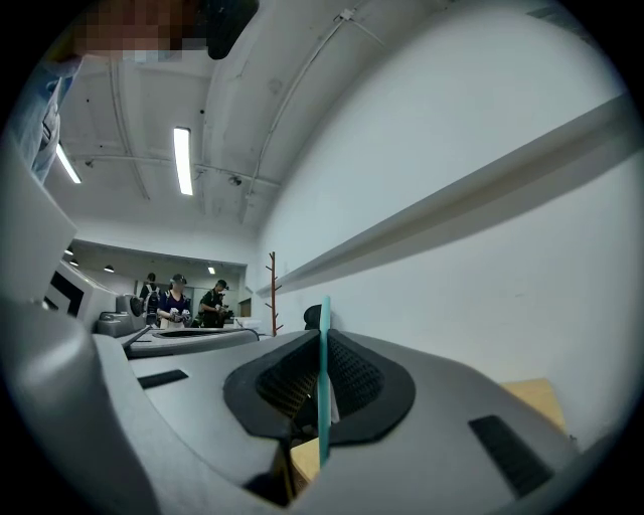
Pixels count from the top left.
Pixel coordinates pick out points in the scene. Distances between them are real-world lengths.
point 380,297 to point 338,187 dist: 29.5 inches
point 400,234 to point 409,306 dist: 14.2 inches
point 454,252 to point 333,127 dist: 55.7 inches
